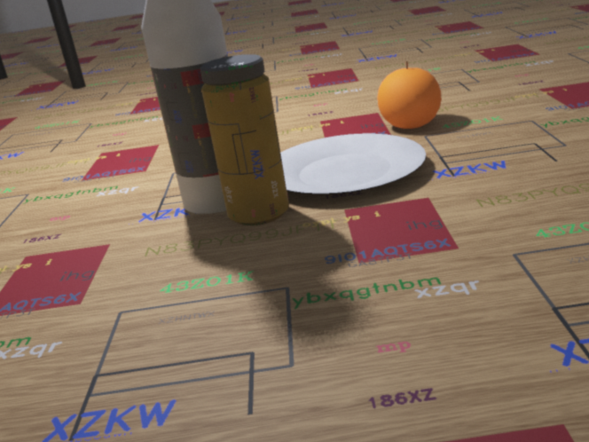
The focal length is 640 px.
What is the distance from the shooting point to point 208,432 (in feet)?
1.214

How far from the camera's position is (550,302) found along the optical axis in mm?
435

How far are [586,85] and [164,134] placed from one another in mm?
607

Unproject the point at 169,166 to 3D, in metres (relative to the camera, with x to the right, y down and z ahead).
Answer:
(-0.158, -0.069, 0.816)

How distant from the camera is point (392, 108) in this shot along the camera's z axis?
78.5 centimetres

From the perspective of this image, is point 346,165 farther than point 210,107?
Yes

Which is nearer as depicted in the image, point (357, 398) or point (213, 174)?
point (357, 398)

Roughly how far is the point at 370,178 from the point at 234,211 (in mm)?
154

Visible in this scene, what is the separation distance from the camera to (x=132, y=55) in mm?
1686

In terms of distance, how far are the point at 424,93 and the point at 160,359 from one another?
0.483 metres

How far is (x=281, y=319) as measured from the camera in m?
0.464

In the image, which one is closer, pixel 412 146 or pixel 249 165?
pixel 249 165

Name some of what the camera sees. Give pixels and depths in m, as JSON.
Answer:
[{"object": "plate", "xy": [349, 162], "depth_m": 0.725}, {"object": "jar", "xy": [245, 138], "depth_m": 0.575}]

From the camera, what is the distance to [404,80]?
30.56 inches

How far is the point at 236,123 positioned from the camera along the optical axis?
56.9cm

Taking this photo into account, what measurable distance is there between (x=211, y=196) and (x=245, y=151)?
0.091 metres

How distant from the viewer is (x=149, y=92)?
1.236 metres

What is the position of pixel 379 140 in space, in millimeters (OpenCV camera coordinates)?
(100, -95, 754)
